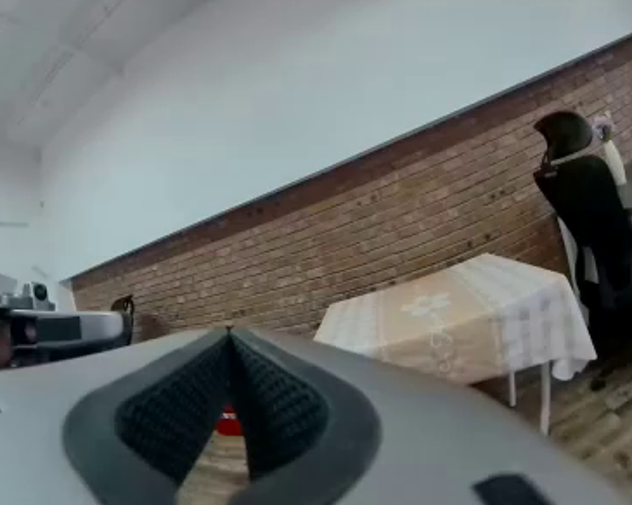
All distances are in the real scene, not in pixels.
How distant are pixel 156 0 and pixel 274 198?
1816 mm

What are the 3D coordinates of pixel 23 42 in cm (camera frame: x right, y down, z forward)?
(-219.4, -162.6, 75.4)

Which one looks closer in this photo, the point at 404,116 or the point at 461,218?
the point at 404,116

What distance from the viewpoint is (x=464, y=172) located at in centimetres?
137.4

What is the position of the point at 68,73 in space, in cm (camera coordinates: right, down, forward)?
(-212.2, -157.6, 126.2)

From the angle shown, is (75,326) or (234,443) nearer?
(75,326)

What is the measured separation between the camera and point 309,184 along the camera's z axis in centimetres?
152.1

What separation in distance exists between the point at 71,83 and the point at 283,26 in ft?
6.823

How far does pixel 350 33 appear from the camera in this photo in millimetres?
1240

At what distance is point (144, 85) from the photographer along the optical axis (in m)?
1.492

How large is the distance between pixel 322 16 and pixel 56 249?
3252 mm

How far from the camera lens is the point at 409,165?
1.419 metres

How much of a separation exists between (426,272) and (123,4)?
2.750 m

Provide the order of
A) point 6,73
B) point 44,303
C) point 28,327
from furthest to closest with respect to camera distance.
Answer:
point 6,73, point 44,303, point 28,327

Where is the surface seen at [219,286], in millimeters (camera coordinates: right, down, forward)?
(-637, 245, 1691)

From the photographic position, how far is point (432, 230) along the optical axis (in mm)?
1438

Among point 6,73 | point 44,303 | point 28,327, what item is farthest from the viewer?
point 6,73

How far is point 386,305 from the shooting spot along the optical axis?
1.112 metres

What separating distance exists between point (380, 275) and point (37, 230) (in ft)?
11.052

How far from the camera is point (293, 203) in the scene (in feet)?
5.082

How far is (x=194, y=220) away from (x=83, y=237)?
1331mm

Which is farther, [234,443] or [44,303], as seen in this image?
[234,443]

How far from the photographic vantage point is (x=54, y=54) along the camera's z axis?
3.378 ft
